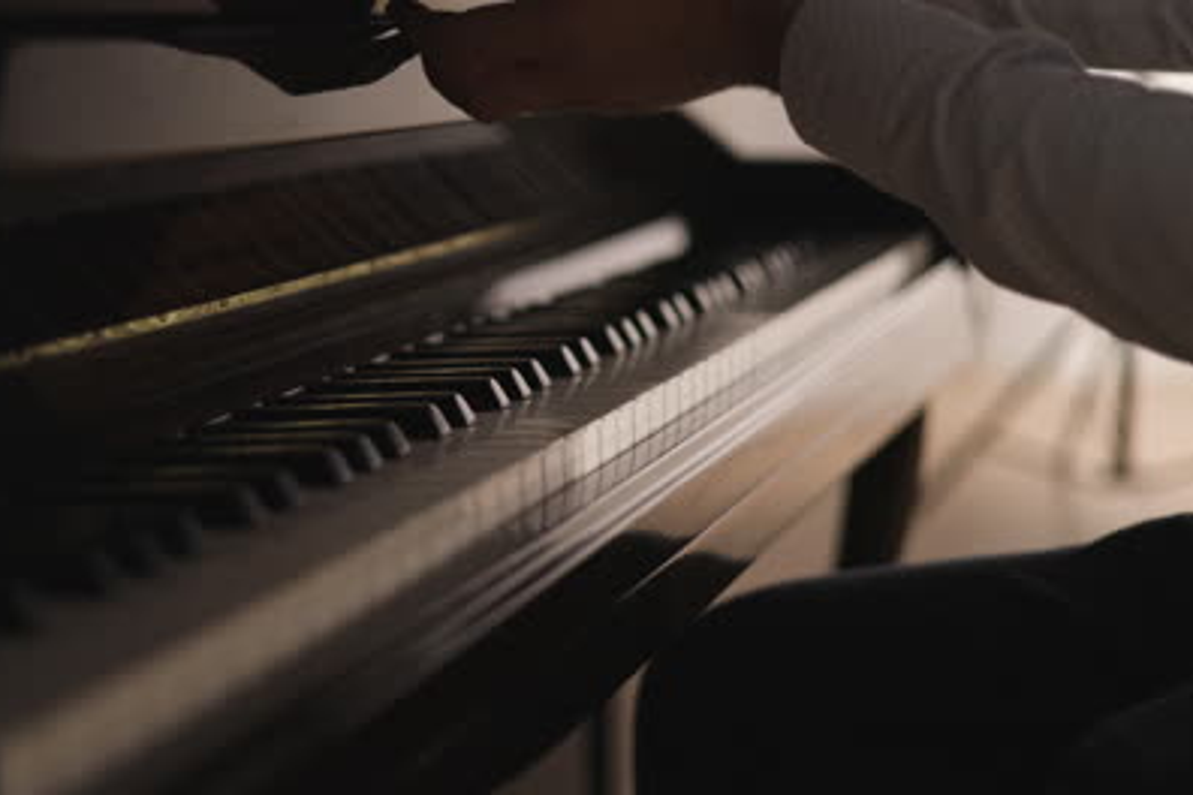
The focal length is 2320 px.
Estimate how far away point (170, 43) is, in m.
1.01
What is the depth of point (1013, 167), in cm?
94.6
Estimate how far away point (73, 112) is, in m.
0.96
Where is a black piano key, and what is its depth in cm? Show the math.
Location: (215, 474)
Edges: (91, 474), (299, 486)
Span in the image = √((299 − 91)² + (486 − 474)²) = 208 px
Actual span ≈ 8.0 cm
Depth = focal length × actual span / span in the image = 2320 × 8.0 / 208 = 89.2 cm
